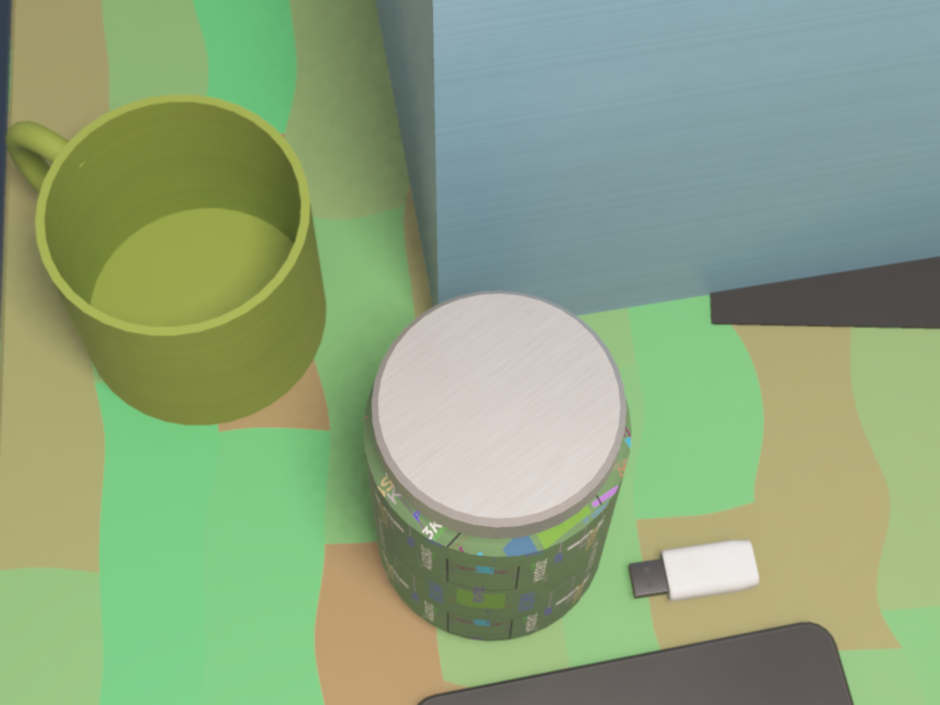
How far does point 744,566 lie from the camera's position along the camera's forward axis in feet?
1.937

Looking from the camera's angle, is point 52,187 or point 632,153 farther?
point 52,187

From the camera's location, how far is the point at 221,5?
69.5 cm

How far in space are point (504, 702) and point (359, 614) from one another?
6.1cm

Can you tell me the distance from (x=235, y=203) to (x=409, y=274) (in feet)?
0.237

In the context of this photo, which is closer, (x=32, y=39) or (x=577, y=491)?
(x=577, y=491)

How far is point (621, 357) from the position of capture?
633 mm

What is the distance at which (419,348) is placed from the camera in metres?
0.496

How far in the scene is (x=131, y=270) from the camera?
2.104 feet

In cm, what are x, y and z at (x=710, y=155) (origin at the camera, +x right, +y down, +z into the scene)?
(7.8, -6.3, 54.3)

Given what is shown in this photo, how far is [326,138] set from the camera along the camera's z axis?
2.199 ft

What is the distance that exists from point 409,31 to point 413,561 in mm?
167

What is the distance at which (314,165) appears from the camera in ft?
2.182

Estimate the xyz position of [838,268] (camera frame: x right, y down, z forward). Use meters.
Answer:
(0.140, -0.032, 0.643)

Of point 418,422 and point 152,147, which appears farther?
point 152,147

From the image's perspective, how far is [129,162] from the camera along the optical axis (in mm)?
607

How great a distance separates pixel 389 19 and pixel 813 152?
0.170 m

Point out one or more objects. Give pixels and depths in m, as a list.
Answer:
- jar (495, 462): 0.482 m
- plug (696, 571): 0.589 m
